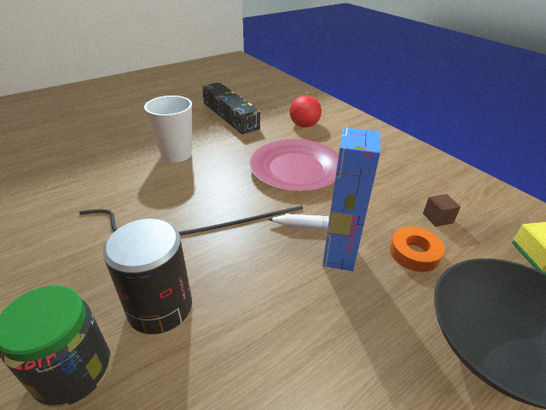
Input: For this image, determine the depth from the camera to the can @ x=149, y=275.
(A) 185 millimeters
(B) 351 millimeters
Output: (B) 351 millimeters
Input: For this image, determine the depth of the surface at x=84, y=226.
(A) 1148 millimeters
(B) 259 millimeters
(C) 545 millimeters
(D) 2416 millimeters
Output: (C) 545 millimeters
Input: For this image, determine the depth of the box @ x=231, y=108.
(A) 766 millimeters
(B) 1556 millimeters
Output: (A) 766 millimeters
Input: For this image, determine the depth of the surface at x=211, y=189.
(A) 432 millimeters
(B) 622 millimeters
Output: (B) 622 millimeters
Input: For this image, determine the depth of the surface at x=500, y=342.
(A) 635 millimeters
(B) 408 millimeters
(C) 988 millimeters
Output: (B) 408 millimeters
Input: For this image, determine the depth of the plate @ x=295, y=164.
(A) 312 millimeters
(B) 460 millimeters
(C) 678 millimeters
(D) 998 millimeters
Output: (C) 678 millimeters
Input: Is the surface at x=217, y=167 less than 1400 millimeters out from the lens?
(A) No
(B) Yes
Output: (B) Yes
